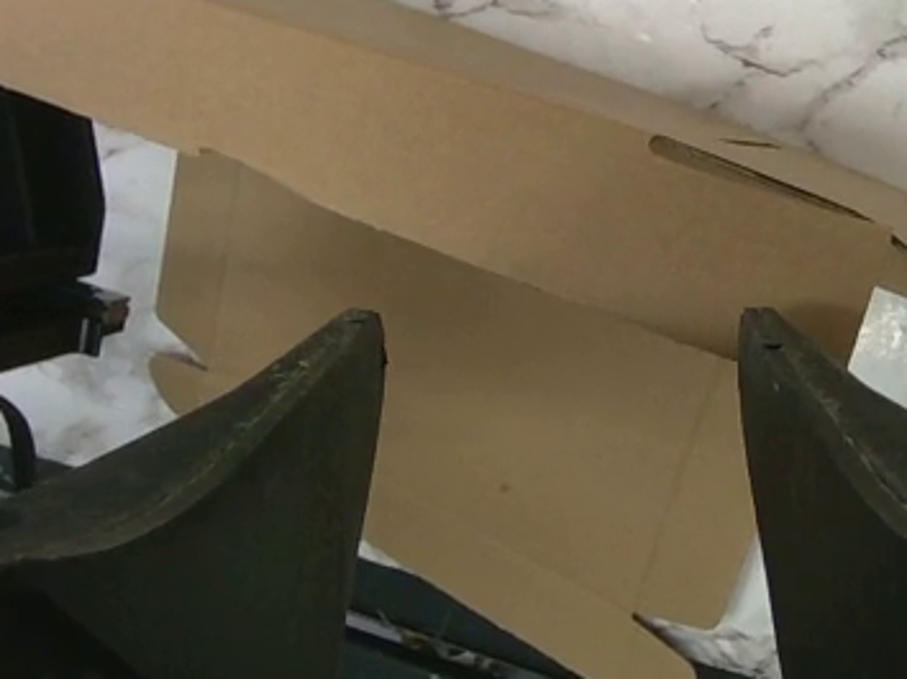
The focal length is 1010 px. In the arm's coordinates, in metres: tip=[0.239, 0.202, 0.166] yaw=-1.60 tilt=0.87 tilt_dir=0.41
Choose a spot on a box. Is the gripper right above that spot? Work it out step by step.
Box: pixel (559, 237)
Spot straight below the gripper: (613, 310)
Error right in the picture ~ -0.008 m
Error up in the picture ~ 0.013 m
Picture right, in the arm's axes = (cos(yaw), sin(yaw)) = (cos(-1.60), sin(-1.60)) = (-0.029, -1.000)
Picture up, in the arm's axes = (-sin(yaw), cos(yaw)) = (1.000, -0.029)
Move = error right * picture right + error up * picture up = -0.008 * (-0.029, -1.000) + 0.013 * (1.000, -0.029) = (0.013, 0.008) m
Goal = tip + move = (0.239, 0.202) + (0.013, 0.008) = (0.252, 0.210) m
Length of the move = sqrt(0.013**2 + 0.008**2) = 0.015 m
Lined up (within 0.02 m)? 0.015 < 0.02, so yes
